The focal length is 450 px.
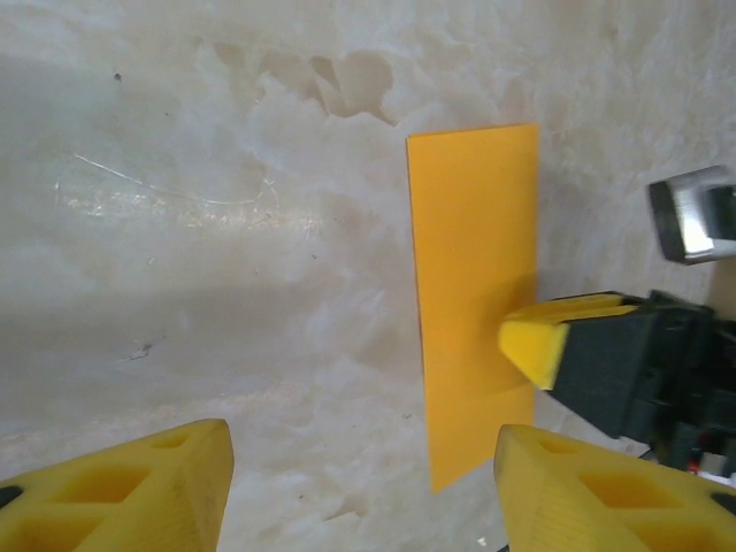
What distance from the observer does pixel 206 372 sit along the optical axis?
0.533 feet

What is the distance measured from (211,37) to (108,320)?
0.312 feet

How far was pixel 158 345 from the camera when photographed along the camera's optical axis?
0.150 meters

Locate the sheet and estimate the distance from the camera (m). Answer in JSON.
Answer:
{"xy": [472, 254], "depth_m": 0.243}

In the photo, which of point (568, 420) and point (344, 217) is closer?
point (344, 217)

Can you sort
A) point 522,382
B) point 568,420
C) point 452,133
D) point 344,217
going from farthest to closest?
point 568,420, point 522,382, point 452,133, point 344,217

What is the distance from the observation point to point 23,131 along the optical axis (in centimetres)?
11.9

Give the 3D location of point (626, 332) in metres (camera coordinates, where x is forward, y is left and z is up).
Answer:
(0.196, -0.116, -0.023)

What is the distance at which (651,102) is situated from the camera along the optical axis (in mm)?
349

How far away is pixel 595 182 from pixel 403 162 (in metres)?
0.184

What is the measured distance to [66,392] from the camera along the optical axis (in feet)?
0.446

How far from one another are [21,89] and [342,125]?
10.3 centimetres

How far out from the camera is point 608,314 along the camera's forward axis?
0.676 feet

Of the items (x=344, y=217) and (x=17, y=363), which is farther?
(x=344, y=217)

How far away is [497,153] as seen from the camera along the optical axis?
24.2cm

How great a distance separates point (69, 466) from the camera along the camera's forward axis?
7.1cm

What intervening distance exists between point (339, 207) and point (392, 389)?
0.311ft

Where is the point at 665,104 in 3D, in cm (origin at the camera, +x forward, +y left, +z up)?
(36.4, -24.8, 14.3)
